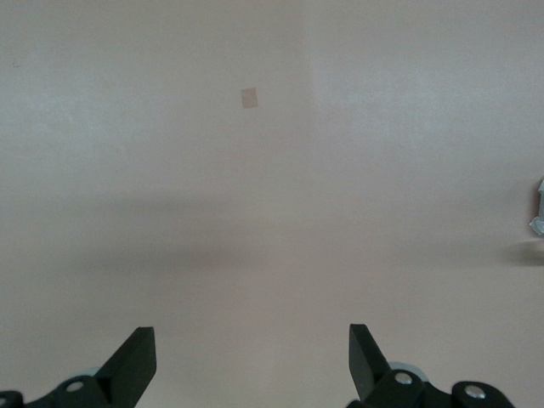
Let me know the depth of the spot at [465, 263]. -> Estimated at 22.3 in.
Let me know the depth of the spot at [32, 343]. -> Estimated at 23.9 in.
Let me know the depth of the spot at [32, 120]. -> Estimated at 21.0 in.
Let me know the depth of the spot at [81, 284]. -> Estimated at 23.0 in.
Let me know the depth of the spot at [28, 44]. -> Estimated at 20.2 in.
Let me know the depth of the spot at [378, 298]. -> Estimated at 22.9 in.
